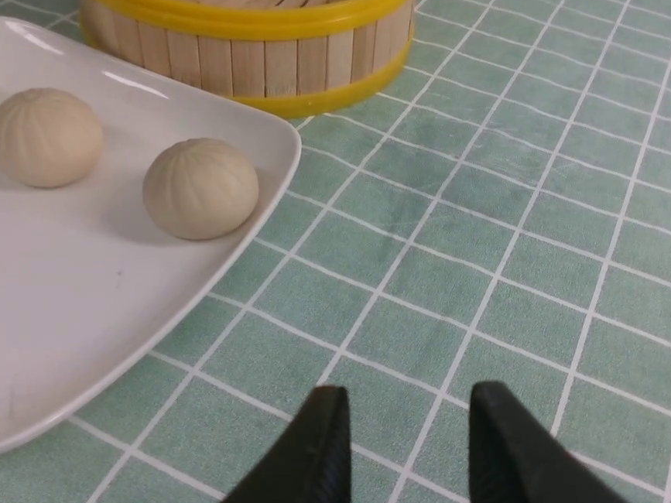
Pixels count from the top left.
Query: Need depth of pixel (x=491, y=252) from the camera. Report lengths in inches.
Result: Somewhere near 13.2 inches.
Query: Does pixel (x=150, y=297) lie beyond 7 inches of the camera? (yes/no)
Result: Yes.
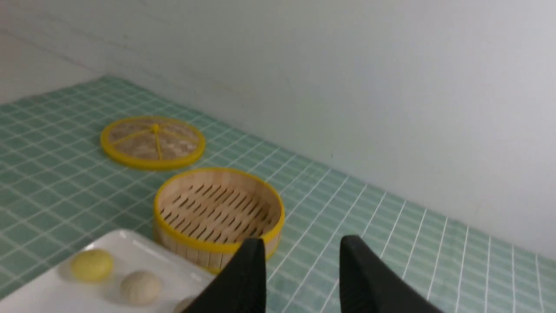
Query: Need depth of pixel (x=84, y=130) from the camera. Report lengths in inches.
Result: Somewhere near 30.3 inches.
Query: Does pixel (x=507, y=208) lie beyond 19 inches of the camera? (yes/no)
Result: Yes.
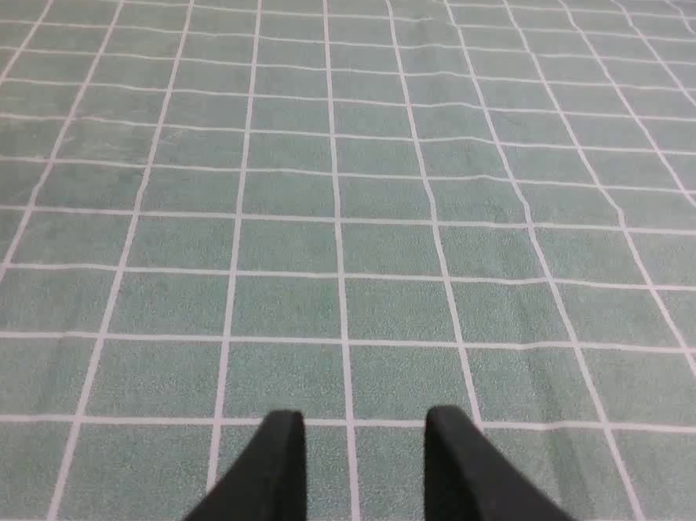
Query: Need depth of pixel (x=611, y=432) from the camera. Report lengths in inches.
Result: Somewhere near 9.5 inches.
Query: Does pixel (x=241, y=486) lie beyond 1 inch of the camera? (yes/no)
Result: Yes.
